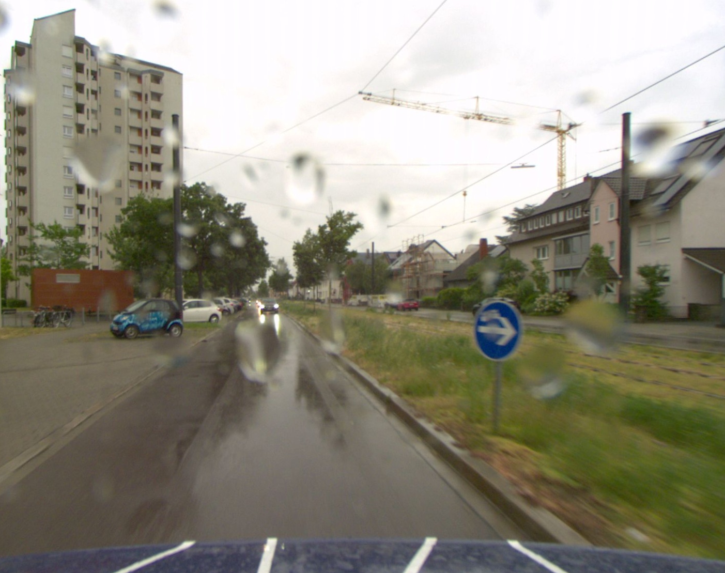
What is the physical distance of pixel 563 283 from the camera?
4476cm

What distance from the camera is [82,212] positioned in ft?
193

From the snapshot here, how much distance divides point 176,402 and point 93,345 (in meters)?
9.27

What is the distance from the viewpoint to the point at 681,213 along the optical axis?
32712 mm

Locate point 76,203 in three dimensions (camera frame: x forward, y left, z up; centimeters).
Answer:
(5586, 3785, 1099)

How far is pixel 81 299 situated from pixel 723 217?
4334 centimetres

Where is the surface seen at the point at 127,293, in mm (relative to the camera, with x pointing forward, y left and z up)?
(35942, 19740, -554)

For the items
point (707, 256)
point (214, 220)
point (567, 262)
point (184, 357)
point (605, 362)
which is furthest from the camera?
point (567, 262)

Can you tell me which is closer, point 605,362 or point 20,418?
point 20,418

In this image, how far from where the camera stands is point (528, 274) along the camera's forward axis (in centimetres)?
4854

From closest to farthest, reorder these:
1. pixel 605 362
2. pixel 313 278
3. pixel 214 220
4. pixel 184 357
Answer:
pixel 184 357, pixel 605 362, pixel 313 278, pixel 214 220

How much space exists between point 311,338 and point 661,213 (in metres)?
25.6

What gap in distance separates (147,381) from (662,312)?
106 ft

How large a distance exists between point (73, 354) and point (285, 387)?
25.5 ft

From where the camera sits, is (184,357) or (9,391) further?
(184,357)

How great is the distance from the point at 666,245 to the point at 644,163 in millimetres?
11051

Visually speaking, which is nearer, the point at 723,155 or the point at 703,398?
the point at 703,398

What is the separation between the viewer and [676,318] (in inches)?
1286

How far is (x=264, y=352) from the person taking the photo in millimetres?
13756

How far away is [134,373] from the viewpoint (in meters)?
9.58

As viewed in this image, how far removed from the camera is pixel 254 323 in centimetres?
2874

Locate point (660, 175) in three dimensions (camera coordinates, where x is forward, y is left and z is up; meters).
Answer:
(37.37, -19.50, 7.46)

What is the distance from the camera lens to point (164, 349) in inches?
548
